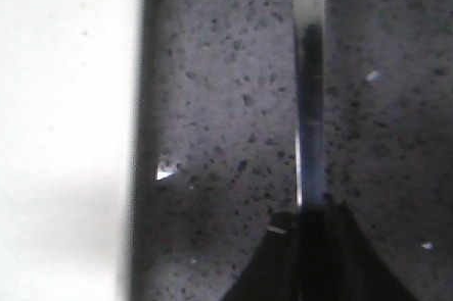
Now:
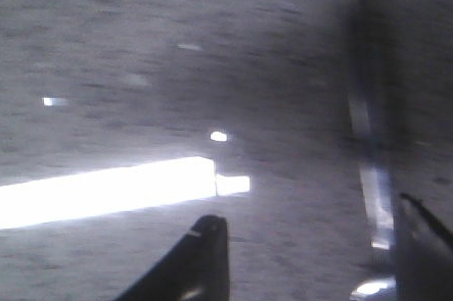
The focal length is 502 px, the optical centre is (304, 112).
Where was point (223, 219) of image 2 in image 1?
on the gripper
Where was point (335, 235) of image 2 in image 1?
out of view
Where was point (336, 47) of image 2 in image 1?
out of view
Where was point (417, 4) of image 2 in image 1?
out of view
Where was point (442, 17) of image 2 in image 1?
out of view
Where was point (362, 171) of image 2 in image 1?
out of view
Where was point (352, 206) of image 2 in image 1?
out of view
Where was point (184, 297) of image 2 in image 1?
on the gripper
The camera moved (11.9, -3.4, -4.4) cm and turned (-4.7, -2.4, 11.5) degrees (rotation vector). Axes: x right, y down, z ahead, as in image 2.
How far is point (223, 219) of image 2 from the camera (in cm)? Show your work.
In image 1: it moves with the camera, so can't triangulate
Depth by eye ≈ 11.0 cm
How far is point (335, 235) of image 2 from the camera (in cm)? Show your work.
In image 1: out of view, so can't triangulate
Depth by eye ≈ 19.9 cm
